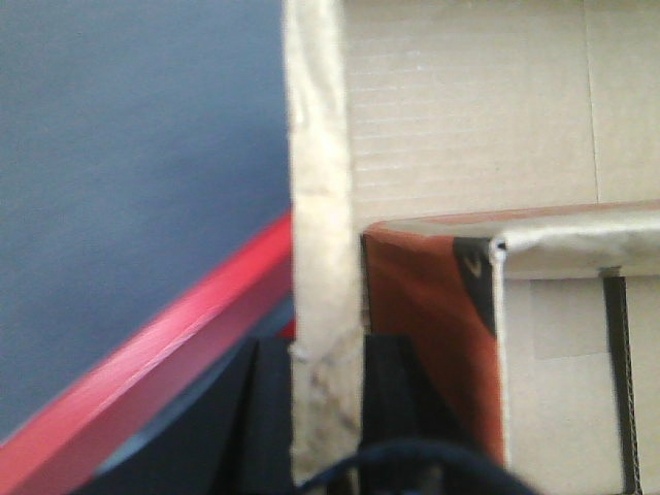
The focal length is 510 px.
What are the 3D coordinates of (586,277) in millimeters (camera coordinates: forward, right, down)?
(243, 126, 26)

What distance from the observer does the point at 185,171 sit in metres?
0.490

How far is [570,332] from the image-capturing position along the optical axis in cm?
24.5

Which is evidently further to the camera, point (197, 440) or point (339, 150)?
point (339, 150)

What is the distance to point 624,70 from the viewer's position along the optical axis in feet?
0.911

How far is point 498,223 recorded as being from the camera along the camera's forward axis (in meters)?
0.108

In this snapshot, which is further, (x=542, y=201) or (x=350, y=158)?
(x=542, y=201)

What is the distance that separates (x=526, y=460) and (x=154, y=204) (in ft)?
1.195

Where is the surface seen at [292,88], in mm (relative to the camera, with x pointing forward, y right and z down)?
(101, -5, -27)

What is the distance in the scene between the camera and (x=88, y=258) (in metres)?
0.440

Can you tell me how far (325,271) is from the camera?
97 mm

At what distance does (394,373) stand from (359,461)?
21 millimetres

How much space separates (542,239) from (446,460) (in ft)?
0.169

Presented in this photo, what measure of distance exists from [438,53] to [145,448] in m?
0.237

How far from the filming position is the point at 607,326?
0.821 ft

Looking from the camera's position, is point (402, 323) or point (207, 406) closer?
point (207, 406)

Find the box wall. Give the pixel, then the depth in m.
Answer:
[322, 258], 0.097 m

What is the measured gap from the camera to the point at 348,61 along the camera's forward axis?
0.806 ft
